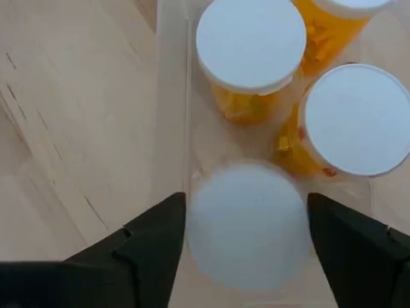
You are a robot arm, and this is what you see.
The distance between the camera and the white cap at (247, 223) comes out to 9.2 centimeters.
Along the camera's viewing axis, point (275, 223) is 9.2 centimeters out.
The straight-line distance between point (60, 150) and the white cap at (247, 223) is 14.4 centimeters.
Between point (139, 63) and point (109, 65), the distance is 2.1 centimeters.
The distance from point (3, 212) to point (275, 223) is 17.5 centimeters.
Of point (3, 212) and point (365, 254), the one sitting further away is point (3, 212).
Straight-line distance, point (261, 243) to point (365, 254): 3.2 centimeters.
